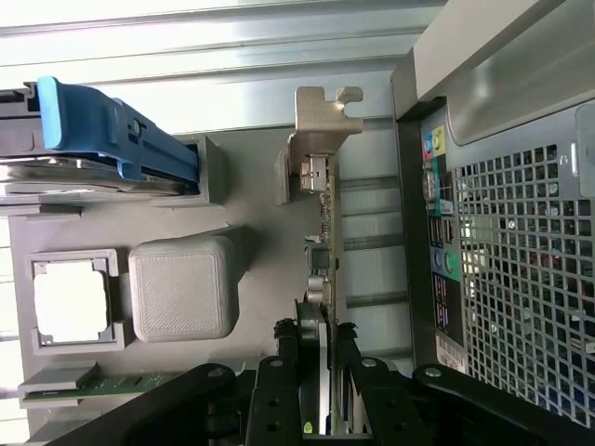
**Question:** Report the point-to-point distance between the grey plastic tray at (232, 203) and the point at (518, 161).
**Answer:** about 163 millimetres

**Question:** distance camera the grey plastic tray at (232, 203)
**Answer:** about 241 millimetres

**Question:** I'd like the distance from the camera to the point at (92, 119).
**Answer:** about 89 millimetres

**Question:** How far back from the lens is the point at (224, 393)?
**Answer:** about 96 millimetres

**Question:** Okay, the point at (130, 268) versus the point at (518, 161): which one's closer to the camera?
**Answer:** the point at (130, 268)

